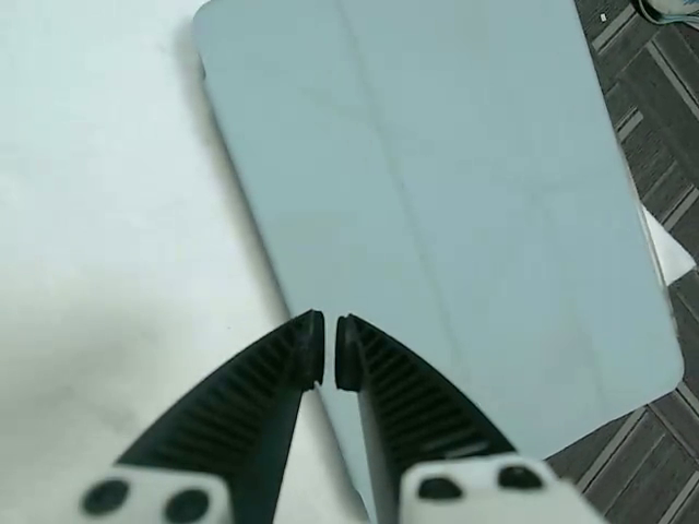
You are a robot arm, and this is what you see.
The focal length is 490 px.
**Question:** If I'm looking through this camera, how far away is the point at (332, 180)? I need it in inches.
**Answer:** Around 8.9 inches

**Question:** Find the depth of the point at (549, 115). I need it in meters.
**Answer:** Around 0.249 meters

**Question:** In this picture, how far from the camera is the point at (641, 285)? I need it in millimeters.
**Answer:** Around 261 millimeters

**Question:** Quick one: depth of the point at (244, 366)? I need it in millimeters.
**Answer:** Around 111 millimeters

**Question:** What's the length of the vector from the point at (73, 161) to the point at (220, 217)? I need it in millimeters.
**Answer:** Around 63 millimeters

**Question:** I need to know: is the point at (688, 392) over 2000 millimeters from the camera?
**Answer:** No

